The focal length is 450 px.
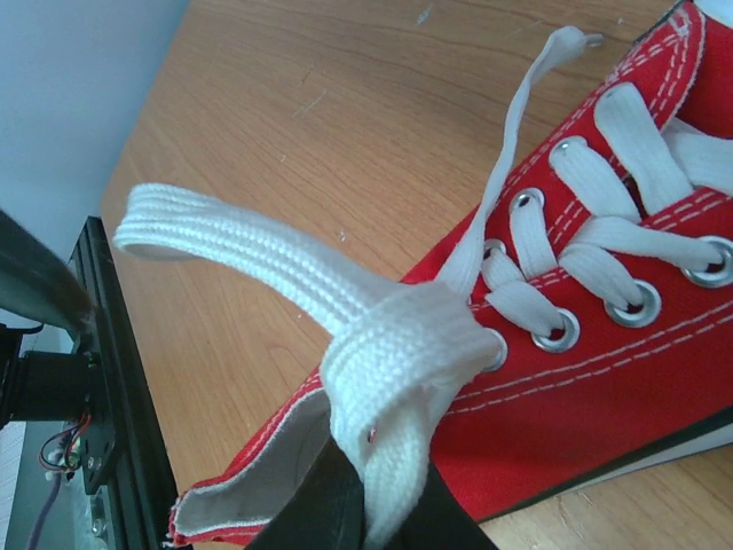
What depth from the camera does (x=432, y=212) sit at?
0.198 m

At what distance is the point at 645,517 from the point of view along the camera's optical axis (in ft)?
0.397

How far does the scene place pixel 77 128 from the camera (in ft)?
1.905

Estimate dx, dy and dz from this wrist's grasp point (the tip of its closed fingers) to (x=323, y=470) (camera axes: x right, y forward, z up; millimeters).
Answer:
(-7, -30, 5)

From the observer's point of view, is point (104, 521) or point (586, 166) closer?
point (586, 166)

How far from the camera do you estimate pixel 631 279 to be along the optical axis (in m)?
0.093

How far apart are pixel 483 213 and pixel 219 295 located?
0.238 metres

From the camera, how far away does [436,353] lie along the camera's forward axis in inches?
2.64

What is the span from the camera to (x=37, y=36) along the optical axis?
0.514m

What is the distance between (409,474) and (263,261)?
4.0cm

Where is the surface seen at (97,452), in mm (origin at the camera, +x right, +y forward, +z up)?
(-232, 382, -153)

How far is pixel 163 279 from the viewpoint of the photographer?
0.390 metres

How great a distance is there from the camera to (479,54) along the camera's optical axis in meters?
0.200

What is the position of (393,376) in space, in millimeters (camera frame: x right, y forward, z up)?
(4, 66, -15)

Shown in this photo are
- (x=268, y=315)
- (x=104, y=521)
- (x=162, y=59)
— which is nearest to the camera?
(x=268, y=315)

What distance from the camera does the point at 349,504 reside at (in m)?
0.061

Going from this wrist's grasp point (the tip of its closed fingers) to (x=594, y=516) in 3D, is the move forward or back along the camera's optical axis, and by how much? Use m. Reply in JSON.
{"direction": "forward", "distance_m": 0.034}

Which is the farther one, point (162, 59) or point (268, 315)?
point (162, 59)

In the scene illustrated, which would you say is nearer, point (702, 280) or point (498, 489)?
point (702, 280)

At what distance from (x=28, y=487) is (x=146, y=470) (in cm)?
34.9

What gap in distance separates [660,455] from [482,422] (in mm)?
44

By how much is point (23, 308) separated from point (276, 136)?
9.70 inches

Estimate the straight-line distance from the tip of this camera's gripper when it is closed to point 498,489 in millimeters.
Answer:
41

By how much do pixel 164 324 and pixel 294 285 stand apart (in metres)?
0.333

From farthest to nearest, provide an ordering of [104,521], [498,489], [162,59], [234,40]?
[162,59] → [234,40] → [104,521] → [498,489]

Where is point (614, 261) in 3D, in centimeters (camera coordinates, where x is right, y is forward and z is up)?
(5.3, 9.6, 0.3)

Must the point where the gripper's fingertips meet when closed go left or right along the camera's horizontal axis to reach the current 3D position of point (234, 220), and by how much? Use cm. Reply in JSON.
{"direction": "left", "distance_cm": 2.4}
